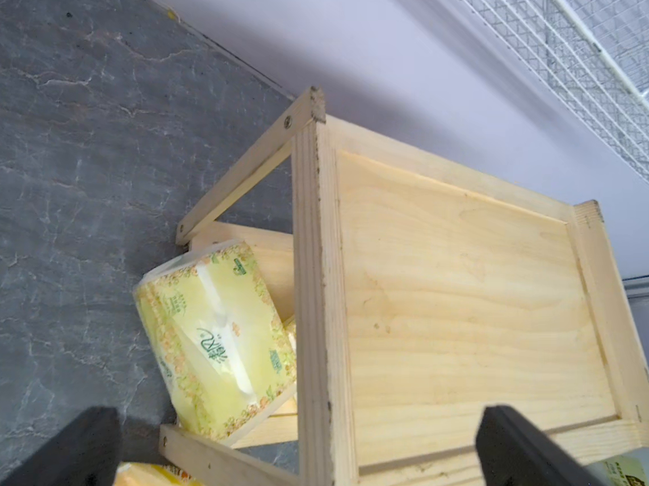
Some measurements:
**Give me the direct distance from the spot at (12, 273) to the spot at (220, 121). (in cm)**
23.7 cm

**Camera distance of the spot at (220, 121)? (in cm)**
41.2 cm

**Distance of the spot at (232, 85) from the lens? (in cm)**
43.1 cm

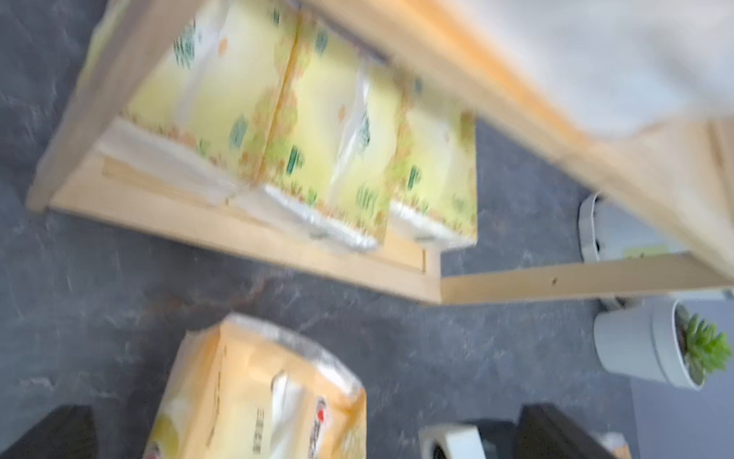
**Give me the direct distance from the spot at (327, 454) to the spot at (278, 47). (in cm)**
20.3 cm

**Camera distance of the spot at (691, 197)? (in cm)**
20.5 cm

**Distance of the spot at (278, 47) from the lens? (in cm)**
25.0 cm

